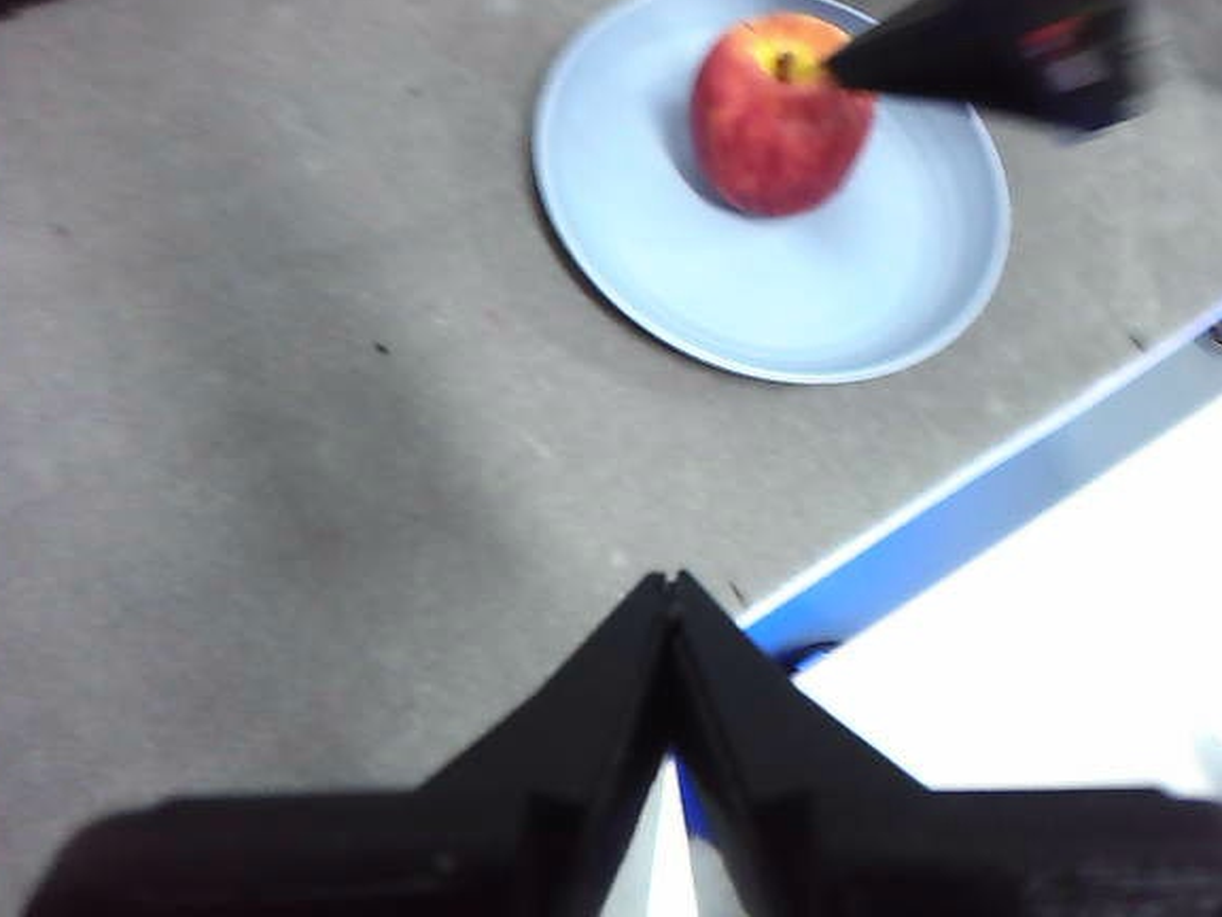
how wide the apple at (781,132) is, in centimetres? 6.9 centimetres
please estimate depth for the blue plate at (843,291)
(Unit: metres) 0.399 metres
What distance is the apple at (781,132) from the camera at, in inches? 14.2 inches
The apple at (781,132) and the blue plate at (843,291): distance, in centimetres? 7.4 centimetres
